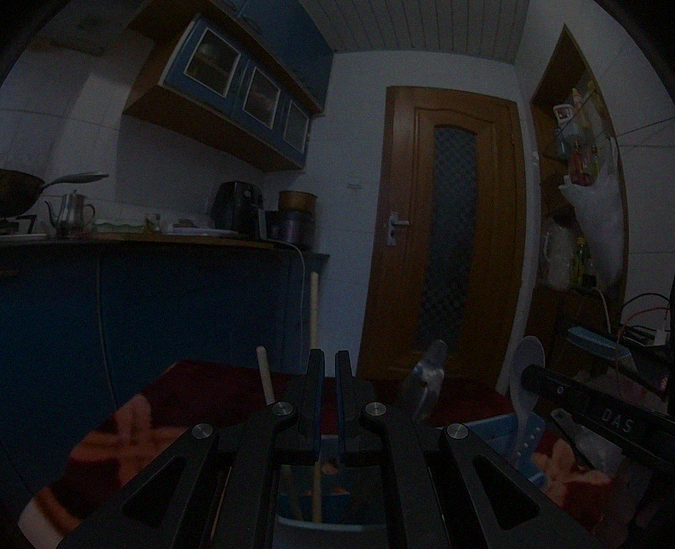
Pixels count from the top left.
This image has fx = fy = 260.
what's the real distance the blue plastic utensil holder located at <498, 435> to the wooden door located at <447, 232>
127.8 cm.
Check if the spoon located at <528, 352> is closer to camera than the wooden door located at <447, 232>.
Yes.
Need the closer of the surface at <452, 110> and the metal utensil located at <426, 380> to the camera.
The metal utensil located at <426, 380>.
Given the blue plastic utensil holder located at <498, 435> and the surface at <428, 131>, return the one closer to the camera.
The blue plastic utensil holder located at <498, 435>.
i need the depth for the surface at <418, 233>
128.0 cm.
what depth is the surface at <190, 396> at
28.2 cm.
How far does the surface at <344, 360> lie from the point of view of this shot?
11.1 cm.
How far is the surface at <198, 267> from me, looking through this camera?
66.7 cm.
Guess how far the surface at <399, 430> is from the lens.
6.8 cm.
